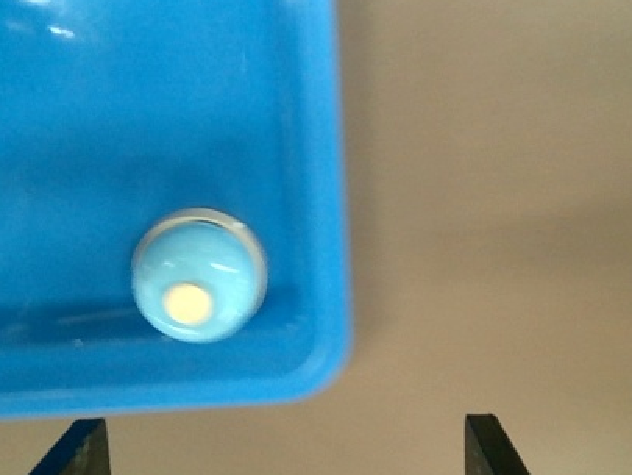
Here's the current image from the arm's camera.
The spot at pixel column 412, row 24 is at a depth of 10.9 inches.
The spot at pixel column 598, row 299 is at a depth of 12.8 inches.
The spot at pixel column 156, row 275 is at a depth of 10.9 inches.
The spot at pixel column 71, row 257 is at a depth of 12.3 inches.
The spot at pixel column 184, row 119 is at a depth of 11.3 inches.
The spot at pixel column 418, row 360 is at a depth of 13.3 inches.
